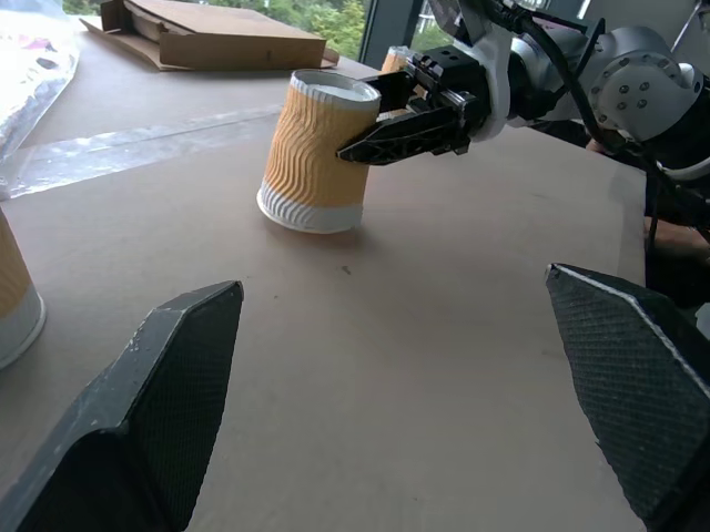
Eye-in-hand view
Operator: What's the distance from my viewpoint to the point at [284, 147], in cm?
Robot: 26.7 centimeters
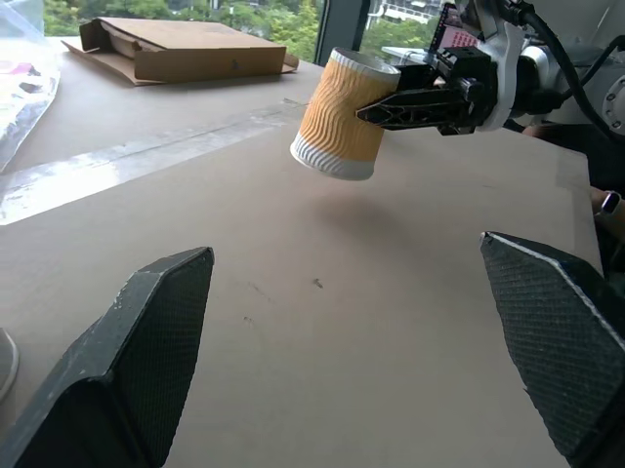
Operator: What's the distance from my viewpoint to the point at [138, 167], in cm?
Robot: 31.7 centimeters
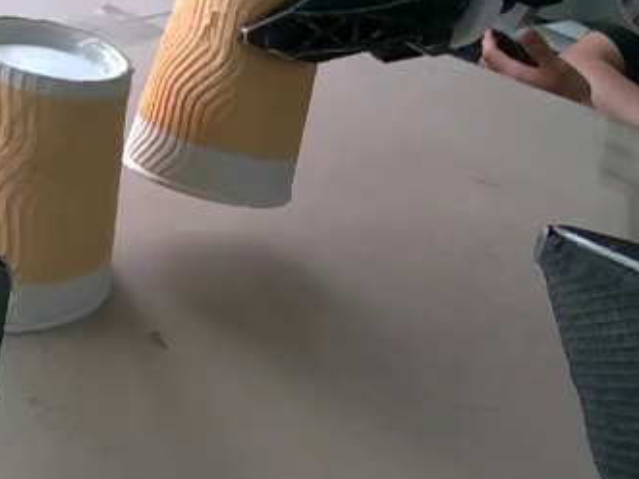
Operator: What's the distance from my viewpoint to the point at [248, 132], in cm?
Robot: 28.1 centimeters
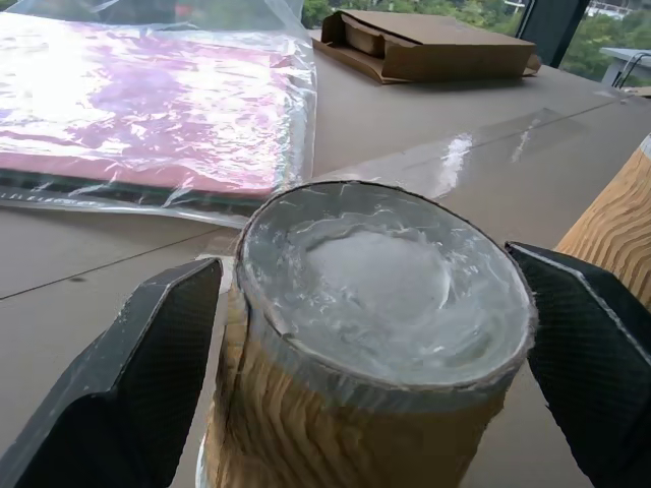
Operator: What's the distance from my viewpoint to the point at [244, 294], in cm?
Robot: 6.3 centimeters
